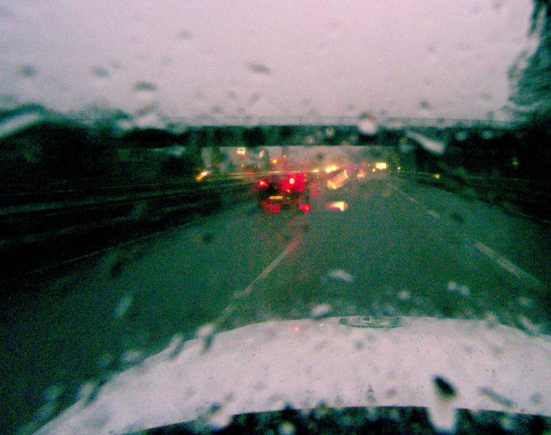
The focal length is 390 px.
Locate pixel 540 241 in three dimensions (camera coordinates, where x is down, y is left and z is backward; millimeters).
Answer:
(543, -5373, -7254)

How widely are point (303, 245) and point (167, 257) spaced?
95.5 inches

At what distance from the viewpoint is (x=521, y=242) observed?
7233 mm

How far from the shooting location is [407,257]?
21.3 ft

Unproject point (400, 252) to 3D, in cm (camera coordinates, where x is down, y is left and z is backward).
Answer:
(63, -219, -675)

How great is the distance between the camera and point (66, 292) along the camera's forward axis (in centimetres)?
601

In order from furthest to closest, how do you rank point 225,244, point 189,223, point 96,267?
point 189,223, point 225,244, point 96,267

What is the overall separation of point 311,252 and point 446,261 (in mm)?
2321

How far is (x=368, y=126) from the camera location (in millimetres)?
45254

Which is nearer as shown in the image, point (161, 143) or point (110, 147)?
point (161, 143)

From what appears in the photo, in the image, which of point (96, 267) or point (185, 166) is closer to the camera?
point (96, 267)

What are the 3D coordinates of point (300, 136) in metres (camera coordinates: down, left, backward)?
(-9.82, -3.13, -48.36)

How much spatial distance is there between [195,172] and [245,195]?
1463 inches

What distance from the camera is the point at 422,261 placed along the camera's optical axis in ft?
20.0

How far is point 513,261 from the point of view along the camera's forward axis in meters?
5.80

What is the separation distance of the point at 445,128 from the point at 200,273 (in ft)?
148

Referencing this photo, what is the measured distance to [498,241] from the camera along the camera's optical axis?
751 cm

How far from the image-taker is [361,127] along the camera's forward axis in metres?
45.4

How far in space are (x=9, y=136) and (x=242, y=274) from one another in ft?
172

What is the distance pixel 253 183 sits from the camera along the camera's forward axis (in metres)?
14.1

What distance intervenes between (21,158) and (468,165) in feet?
210

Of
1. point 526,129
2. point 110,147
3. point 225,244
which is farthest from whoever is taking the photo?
point 110,147

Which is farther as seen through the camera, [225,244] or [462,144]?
[462,144]
